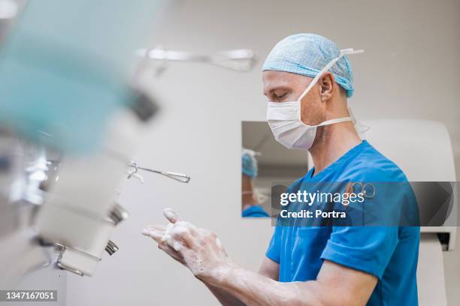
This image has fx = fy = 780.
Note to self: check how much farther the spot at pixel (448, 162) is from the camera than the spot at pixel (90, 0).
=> around 184 cm
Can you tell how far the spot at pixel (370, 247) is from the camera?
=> around 168 cm
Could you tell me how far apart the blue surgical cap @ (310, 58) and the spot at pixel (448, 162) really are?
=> around 109 cm
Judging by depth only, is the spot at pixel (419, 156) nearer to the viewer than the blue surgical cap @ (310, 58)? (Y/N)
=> N
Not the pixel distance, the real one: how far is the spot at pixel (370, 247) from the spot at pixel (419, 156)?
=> around 122 cm
